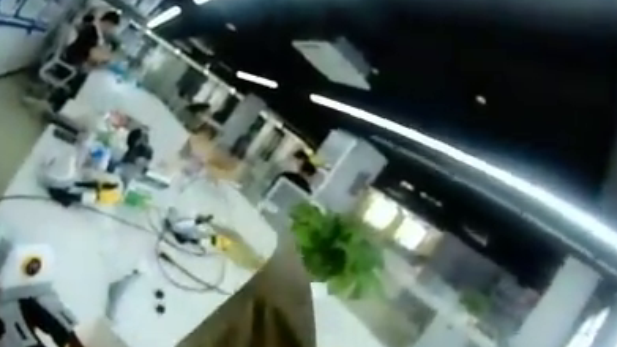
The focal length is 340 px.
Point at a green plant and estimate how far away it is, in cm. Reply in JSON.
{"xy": [341, 257], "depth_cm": 92.5}
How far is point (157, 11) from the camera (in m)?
4.682
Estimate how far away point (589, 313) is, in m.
3.978
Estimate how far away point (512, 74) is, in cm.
238.1
